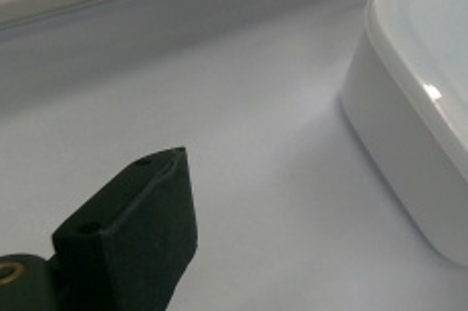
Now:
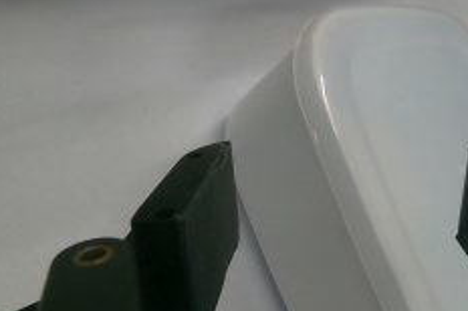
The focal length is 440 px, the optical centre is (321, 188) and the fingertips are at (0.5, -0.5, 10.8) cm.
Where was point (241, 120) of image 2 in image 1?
[347, 86]
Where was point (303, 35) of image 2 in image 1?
[369, 4]
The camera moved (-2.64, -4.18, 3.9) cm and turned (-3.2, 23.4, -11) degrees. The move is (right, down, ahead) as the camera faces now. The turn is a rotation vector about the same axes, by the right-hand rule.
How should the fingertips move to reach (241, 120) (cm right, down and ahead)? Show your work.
Match in image 1: (347, 86)
Lens distortion: small
Without the rotation = (347, 86) rotated by (3.2, -23.4, 11) degrees = (185, 43)
Shift in y = 43 - 120 = -77 px
Pixels from centre = 43 - 188 = -145 px
Depth = (focal length × move down - pixels from centre × move ahead) / shift = (440 × (-4.18) - (-145) × 3.9) / (-77) = (-1839.2 - (-565.5)) / (-77) = -1273.7 / (-77) = 16.5 cm
Right of the camera = (x - centre x) × depth / focal length = (241 - 321) × 16.5 / 440 = -3.0 cm
Down from the camera = (y - centre y) × depth / focal length = (120 - 188) × 16.5 / 440 = -2.5 cm
From the fingertips = (right, down, depth) - fingertips = (-3.0, -2.5, 16.5) - (0.5, -0.5, 10.8) = (-3.5, -2.0, 5.7) cm
Between the fingers? no
